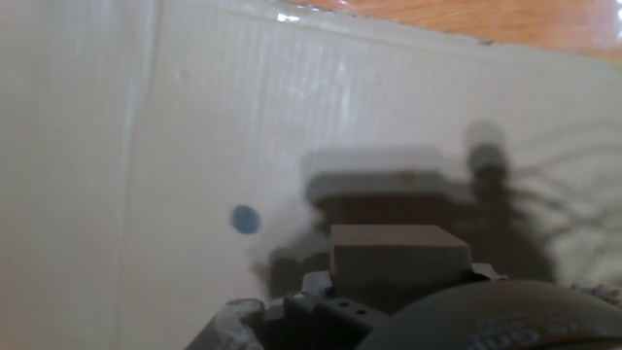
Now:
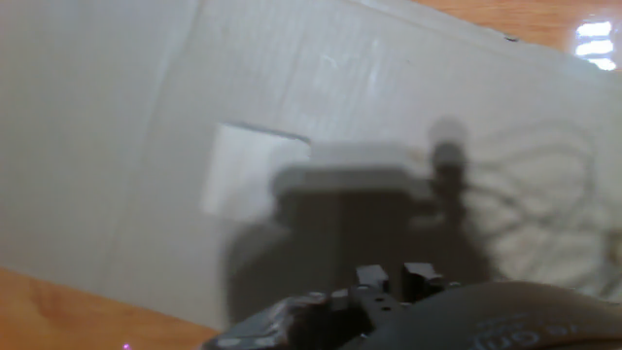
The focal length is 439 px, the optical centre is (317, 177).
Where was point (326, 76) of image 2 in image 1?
[295, 108]
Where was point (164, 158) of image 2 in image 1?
[140, 215]
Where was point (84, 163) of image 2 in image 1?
[60, 230]
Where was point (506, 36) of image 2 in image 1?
[480, 40]
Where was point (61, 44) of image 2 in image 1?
[22, 112]
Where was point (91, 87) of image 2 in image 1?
[57, 151]
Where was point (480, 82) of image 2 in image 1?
[459, 91]
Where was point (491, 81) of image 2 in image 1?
[470, 89]
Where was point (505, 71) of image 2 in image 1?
[484, 77]
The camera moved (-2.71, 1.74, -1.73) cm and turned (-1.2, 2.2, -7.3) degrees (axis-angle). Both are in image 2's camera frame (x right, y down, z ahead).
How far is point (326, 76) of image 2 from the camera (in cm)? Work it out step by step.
Same point in image 1: (295, 108)
Lens distortion: small
With the camera's turn undone = (295, 108) rotated by (1.2, -2.2, 7.3) degrees = (288, 95)
Shift in x = 288 - 326 = -38 px
Pixels from centre = 288 - 317 = -29 px
Depth = (focal length * move right - pixels from centre * move ahead) / shift = (439 * (-2.71) - (-29) * (-1.73)) / (-38) = (-1189.69 - 50.17) / (-38) = -1239.86 / (-38) = 32.6 cm
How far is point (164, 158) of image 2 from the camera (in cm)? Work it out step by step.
Same point in image 1: (140, 215)
Lens distortion: small
With the camera's turn undone = (140, 215) rotated by (1.2, -2.2, 7.3) degrees = (117, 182)
Shift in x = 117 - 164 = -47 px
Pixels from centre = 117 - 317 = -200 px
Depth = (focal length * move right - pixels from centre * move ahead) / shift = (439 * (-2.71) - (-200) * (-1.73)) / (-47) = (-1189.69 - 346) / (-47) = -1535.69 / (-47) = 32.7 cm
